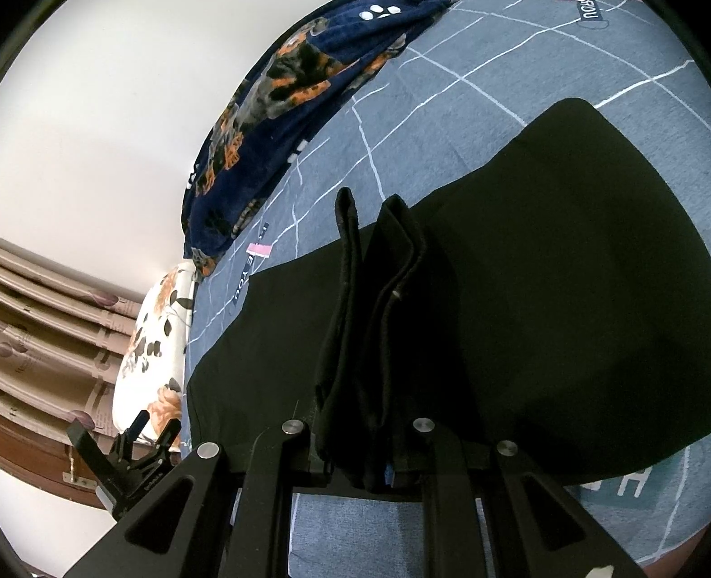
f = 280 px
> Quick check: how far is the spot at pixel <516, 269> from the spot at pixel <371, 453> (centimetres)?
Approximately 9.5 cm.
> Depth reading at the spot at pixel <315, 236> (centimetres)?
Roughly 28.2 cm from the viewpoint.
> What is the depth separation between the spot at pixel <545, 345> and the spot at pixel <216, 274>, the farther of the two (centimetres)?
Close to 50.7 cm.
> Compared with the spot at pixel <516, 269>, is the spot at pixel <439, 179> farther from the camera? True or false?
True
